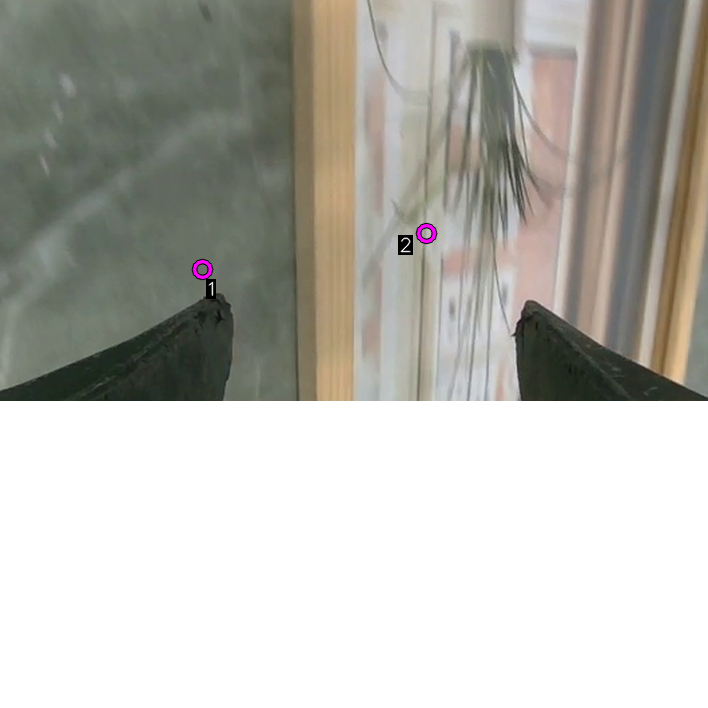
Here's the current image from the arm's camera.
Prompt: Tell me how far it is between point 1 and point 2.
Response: roughly 4.7 in

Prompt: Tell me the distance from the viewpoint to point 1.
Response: roughly 9.8 in

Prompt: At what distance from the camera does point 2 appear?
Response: roughly 12.0 in

